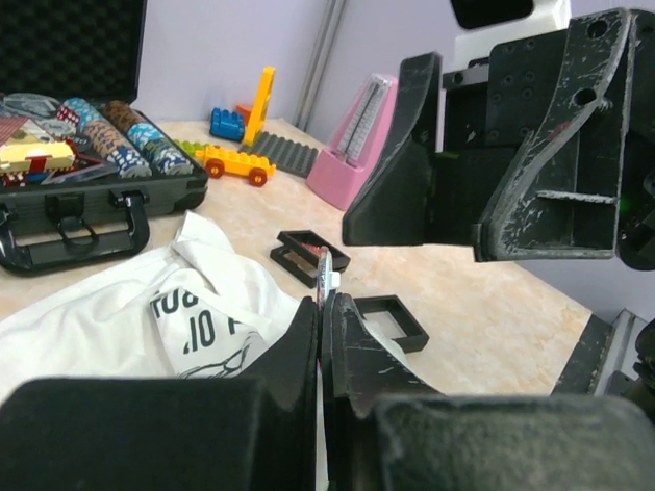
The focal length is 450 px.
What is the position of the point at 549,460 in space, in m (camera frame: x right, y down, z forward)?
(0.015, 0.015, 0.030)

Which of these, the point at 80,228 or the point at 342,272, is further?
the point at 342,272

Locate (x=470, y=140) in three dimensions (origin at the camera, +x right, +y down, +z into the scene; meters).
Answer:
(0.075, -0.055, 0.237)

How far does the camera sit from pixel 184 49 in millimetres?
733

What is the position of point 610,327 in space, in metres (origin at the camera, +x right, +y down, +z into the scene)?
(0.440, 0.127, 0.691)

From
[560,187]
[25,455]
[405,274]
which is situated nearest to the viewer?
[25,455]

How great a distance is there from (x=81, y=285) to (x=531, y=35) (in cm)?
39.1

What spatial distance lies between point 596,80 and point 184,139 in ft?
2.194

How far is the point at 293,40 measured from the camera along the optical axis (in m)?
0.886

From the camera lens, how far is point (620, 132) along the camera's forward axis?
17.7 centimetres

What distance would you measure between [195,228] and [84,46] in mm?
278

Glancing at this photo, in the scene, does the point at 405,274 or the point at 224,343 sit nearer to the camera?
the point at 224,343

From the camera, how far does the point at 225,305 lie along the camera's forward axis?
41.1 centimetres

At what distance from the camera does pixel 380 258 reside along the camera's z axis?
24.31 inches

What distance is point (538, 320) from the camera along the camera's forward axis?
615 millimetres

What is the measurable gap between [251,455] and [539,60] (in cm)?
22.4

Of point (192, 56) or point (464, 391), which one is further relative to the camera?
point (192, 56)

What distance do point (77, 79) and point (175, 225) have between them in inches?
9.50

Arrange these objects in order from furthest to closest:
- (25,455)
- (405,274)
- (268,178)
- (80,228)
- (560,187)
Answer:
(268,178), (405,274), (80,228), (560,187), (25,455)

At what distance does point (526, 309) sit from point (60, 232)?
581 millimetres

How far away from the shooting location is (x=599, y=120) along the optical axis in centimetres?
18.1

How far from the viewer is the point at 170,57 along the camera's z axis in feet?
2.371

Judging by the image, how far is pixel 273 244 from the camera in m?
0.564
